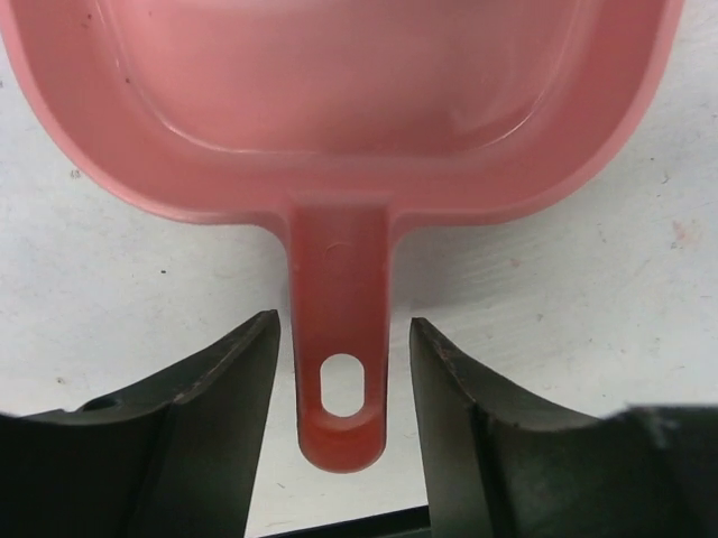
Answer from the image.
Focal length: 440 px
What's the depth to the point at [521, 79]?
about 11.9 cm

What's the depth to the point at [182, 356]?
about 17.6 cm

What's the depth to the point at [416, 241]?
about 14.7 cm

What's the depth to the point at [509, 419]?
about 6.5 cm

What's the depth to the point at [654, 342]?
about 16.9 cm

